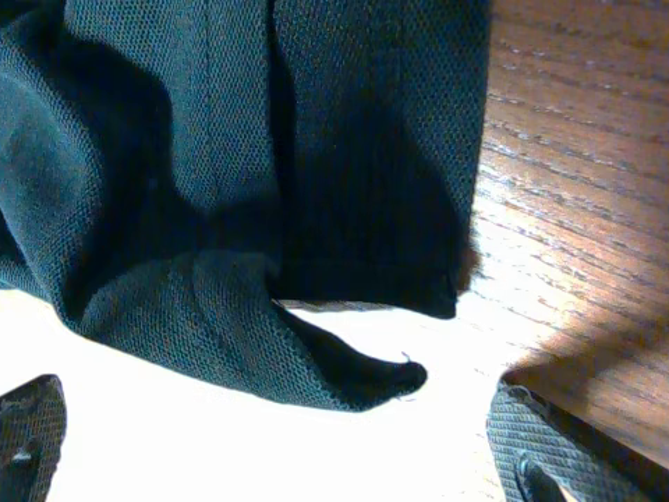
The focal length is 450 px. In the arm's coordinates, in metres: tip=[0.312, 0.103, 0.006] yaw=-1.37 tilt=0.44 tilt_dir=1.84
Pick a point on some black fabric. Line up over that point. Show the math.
Black fabric: pixel (169, 162)
Where the gripper would land: (317, 351)
Gap right in the picture ~ -0.037 m
Gap up in the picture ~ 0.045 m
Picture right, in the arm's axes = (cos(yaw), sin(yaw)) = (cos(-1.37), sin(-1.37)) = (0.199, -0.980)
Picture up, in the arm's axes = (-sin(yaw), cos(yaw)) = (0.980, 0.199)
Move = gap right * picture right + gap up * picture up = -0.037 * (0.199, -0.980) + 0.045 * (0.980, 0.199) = (0.037, 0.045) m
Target = tip + move = (0.312, 0.103) + (0.037, 0.045) = (0.349, 0.148) m
Length of the move = sqrt(0.037**2 + 0.045**2) = 0.058 m
Already lined up (within 0.02 m)? 0.058 >= 0.02, so no
